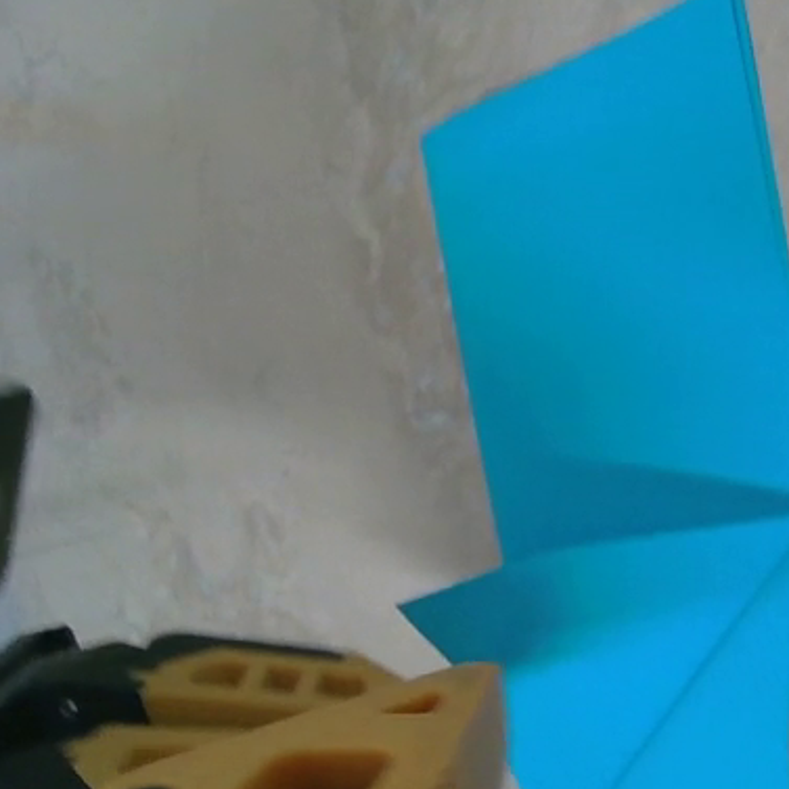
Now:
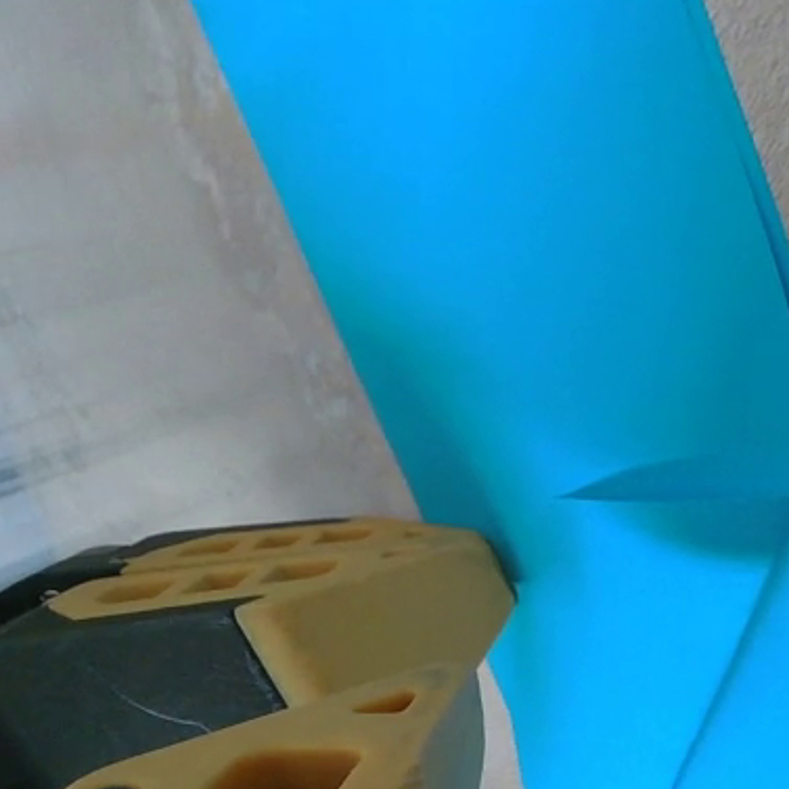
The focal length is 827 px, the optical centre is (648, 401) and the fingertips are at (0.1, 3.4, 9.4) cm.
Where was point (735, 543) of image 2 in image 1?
[734, 551]
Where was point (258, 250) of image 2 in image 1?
[402, 294]
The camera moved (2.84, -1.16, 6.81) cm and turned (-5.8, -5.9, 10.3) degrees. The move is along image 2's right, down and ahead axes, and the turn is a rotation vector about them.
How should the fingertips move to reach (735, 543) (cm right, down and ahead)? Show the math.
In image 1: (734, 551)
Lens distortion: small
Without the rotation = (734, 551) rotated by (5.8, 5.9, -10.3) degrees = (838, 443)
Shift in x = 838 - 735 = 103 px
Pixels from centre = 838 - 648 = 190 px
Depth = (focal length * move right - pixels from centre * move ahead) / shift = (827 * 2.84 - 190 * 6.81) / 103 = (2348.68 - 1293.9) / 103 = 1054.78 / 103 = 10.2 cm
Right of the camera = (x - centre x) * depth / focal length = (735 - 648) * 10.2 / 827 = 1.1 cm
Down from the camera = (y - centre y) * depth / focal length = (543 - 401) * 10.2 / 827 = 1.8 cm
Offset = (right, down, depth) - fingertips = (1.1, 1.8, 10.2) - (0.1, 3.4, 9.4) = (1.0, -1.6, 0.8) cm
Between the fingers? no
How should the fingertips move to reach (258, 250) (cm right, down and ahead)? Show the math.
In image 1: (402, 294)
Lens distortion: small
Without the rotation = (402, 294) rotated by (5.8, 5.9, -10.3) degrees = (467, 250)
Shift in x = 467 - 258 = 209 px
Pixels from centre = 467 - 648 = -181 px
Depth = (focal length * move right - pixels from centre * move ahead) / shift = (827 * 2.84 - (-181) * 6.81) / 209 = (2348.68 - (-1232.61)) / 209 = 3581.29 / 209 = 17.1 cm
Right of the camera = (x - centre x) * depth / focal length = (258 - 648) * 17.1 / 827 = -8.1 cm
Down from the camera = (y - centre y) * depth / focal length = (250 - 401) * 17.1 / 827 = -3.1 cm
Offset = (right, down, depth) - fingertips = (-8.1, -3.1, 17.1) - (0.1, 3.4, 9.4) = (-8.2, -6.5, 7.7) cm
Between the fingers? no
